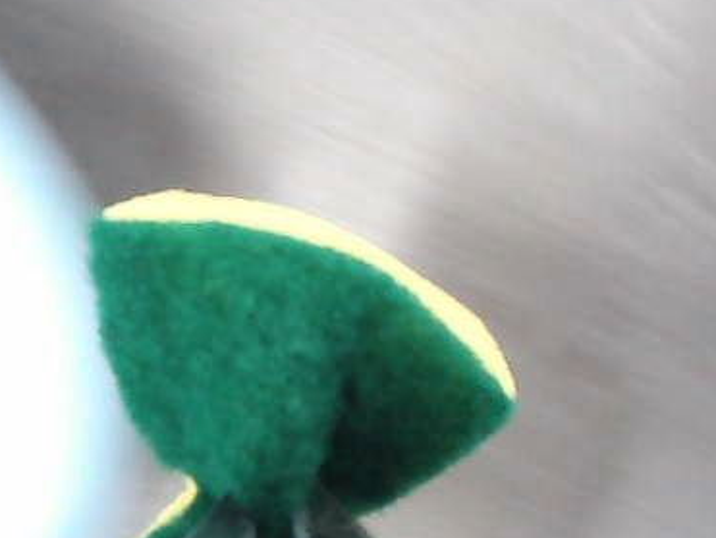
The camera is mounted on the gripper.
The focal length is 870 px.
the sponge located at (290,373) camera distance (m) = 0.124
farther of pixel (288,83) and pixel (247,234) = pixel (288,83)
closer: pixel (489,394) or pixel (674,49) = pixel (489,394)
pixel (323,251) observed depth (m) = 0.133
